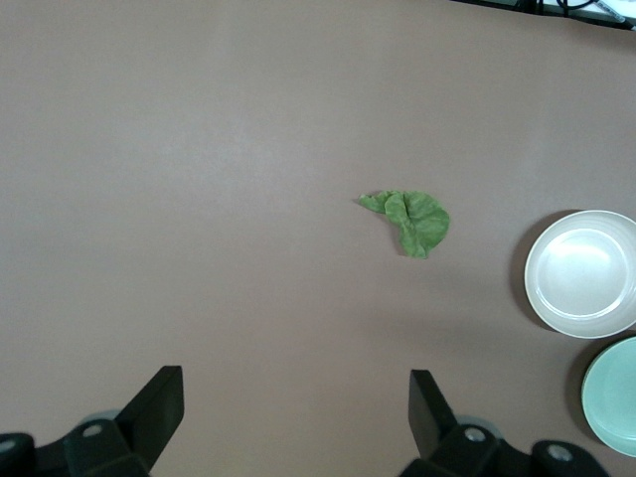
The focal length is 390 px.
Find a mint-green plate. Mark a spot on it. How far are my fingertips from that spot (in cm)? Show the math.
Where the fingertips would meet: pixel (296, 388), depth ~ 16.4 cm
Mint-green plate: pixel (608, 393), depth ~ 61.2 cm
Ahead = object depth - fingertip depth = 61.2 - 16.4 = 44.8 cm
Right of the fingertips ~ 47.1 cm
Down from the fingertips ~ 17.9 cm
Straight-line distance = sqrt(ahead**2 + right**2 + down**2) = sqrt(44.8**2 + 47.1**2 + 17.9**2) = 67.4 cm
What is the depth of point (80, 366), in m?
0.666
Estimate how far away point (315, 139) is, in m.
0.617
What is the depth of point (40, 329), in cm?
66.6
